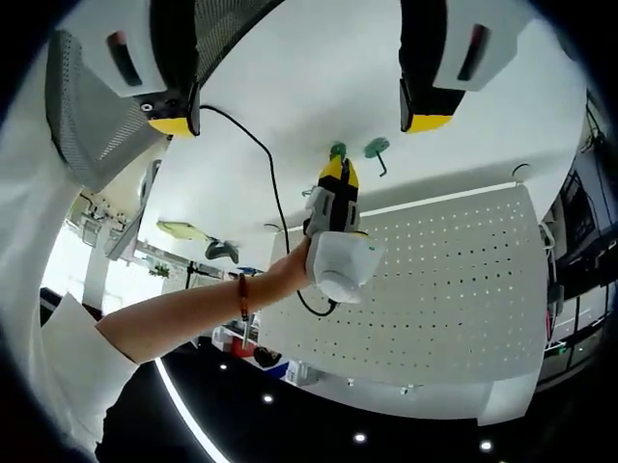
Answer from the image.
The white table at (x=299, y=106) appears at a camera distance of 232 millimeters.
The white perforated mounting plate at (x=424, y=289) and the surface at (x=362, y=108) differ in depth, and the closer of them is the surface at (x=362, y=108).
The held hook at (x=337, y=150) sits 284 millimeters from the camera.
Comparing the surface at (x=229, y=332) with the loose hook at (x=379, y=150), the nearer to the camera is the loose hook at (x=379, y=150).
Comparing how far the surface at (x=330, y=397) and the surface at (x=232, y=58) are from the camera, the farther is the surface at (x=330, y=397).
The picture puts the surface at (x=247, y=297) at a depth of 238 millimeters.
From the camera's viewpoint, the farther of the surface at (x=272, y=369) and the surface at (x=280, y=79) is the surface at (x=272, y=369).
